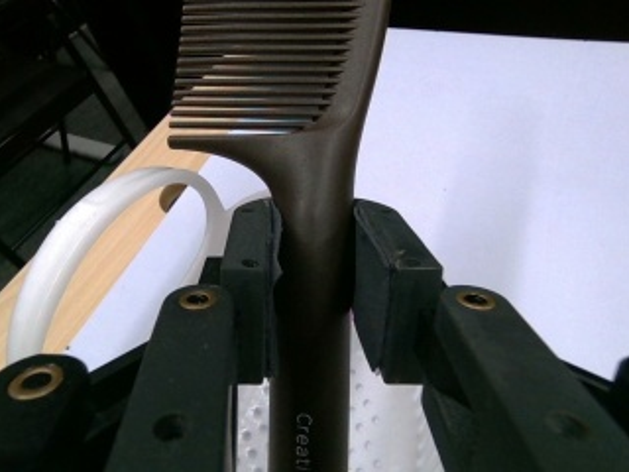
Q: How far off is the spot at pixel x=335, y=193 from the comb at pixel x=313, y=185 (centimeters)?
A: Roughly 0.5 centimeters.
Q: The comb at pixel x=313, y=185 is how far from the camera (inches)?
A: Depth: 3.9 inches.
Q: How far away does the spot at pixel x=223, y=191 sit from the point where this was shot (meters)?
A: I'd estimate 0.306 meters.
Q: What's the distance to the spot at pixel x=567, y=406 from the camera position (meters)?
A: About 0.055 meters.
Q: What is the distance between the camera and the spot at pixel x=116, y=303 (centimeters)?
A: It's roughly 25.0 centimeters from the lens.
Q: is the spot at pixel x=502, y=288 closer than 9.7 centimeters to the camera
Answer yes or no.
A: no
